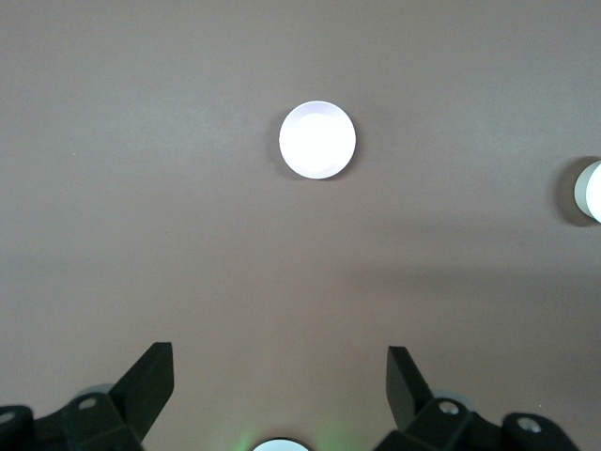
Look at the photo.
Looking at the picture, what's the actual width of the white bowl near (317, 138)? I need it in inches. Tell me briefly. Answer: I'd put it at 4.9 inches.
